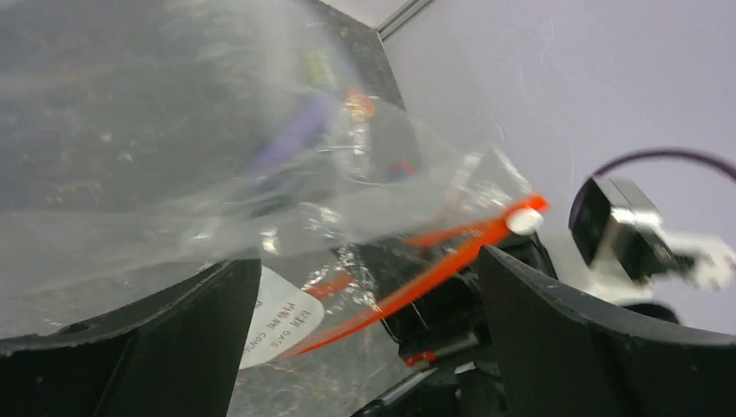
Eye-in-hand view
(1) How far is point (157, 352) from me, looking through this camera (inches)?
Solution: 3.1 in
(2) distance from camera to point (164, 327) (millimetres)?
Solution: 80 mm
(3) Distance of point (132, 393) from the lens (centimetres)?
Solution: 7.0 cm
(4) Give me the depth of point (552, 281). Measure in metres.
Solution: 0.106 m
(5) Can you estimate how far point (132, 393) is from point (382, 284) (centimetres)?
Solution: 16.3 cm
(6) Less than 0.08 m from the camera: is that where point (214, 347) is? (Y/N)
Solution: N
